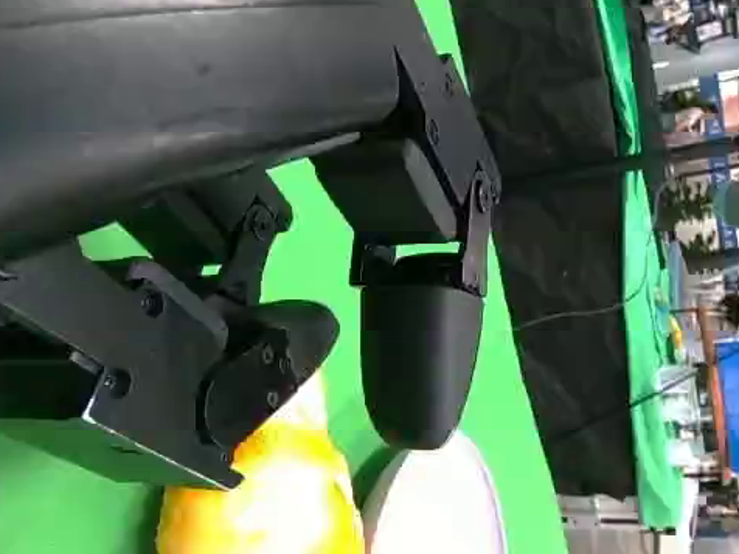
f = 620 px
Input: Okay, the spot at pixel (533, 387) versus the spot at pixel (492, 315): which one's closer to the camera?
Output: spot at pixel (492, 315)
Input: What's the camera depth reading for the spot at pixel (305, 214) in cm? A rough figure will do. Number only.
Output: 30
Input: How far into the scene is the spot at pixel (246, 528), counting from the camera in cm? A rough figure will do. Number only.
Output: 17
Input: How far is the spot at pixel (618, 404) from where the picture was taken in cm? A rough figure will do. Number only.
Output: 102
